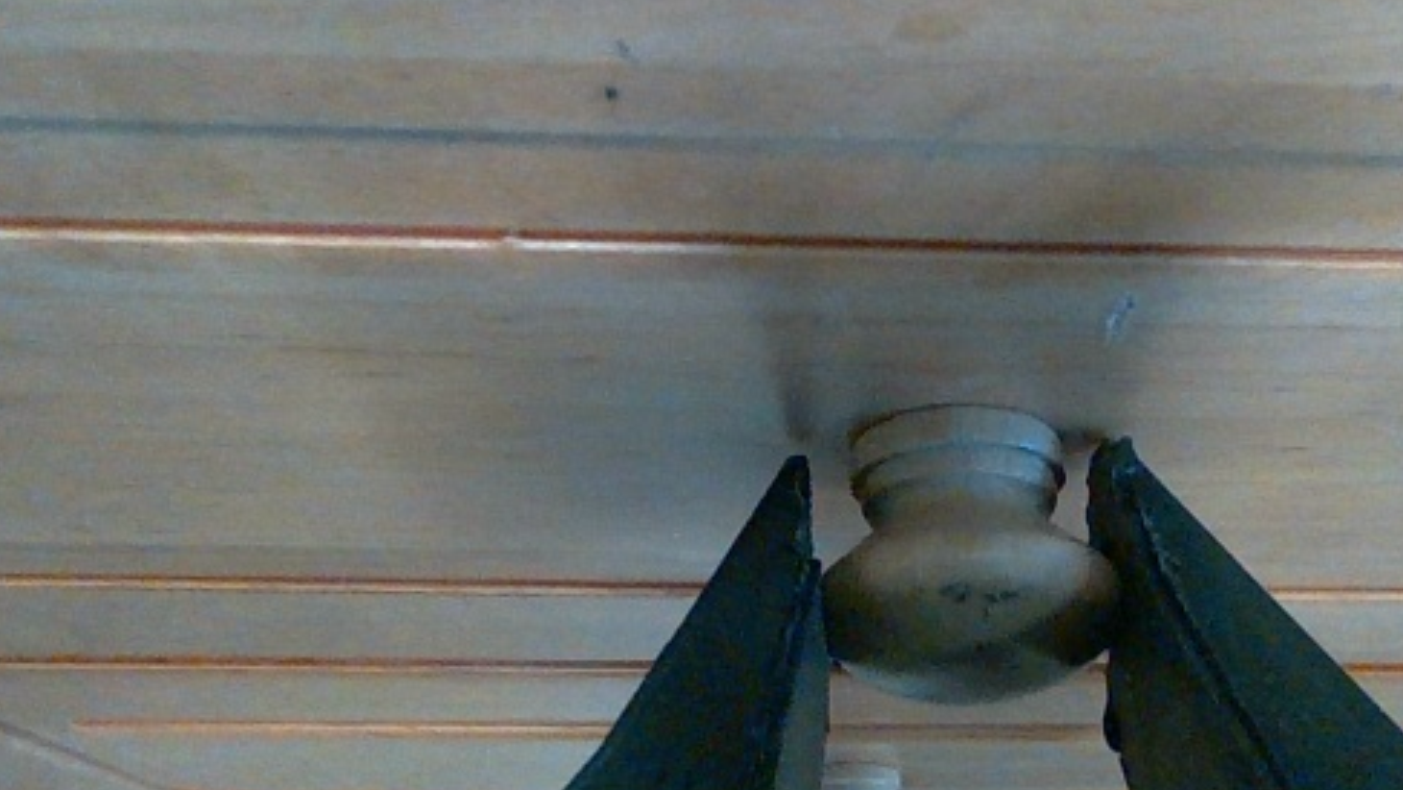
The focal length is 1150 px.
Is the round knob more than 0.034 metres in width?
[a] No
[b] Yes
[a]
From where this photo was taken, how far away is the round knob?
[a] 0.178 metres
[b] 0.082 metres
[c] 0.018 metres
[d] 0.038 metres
[b]
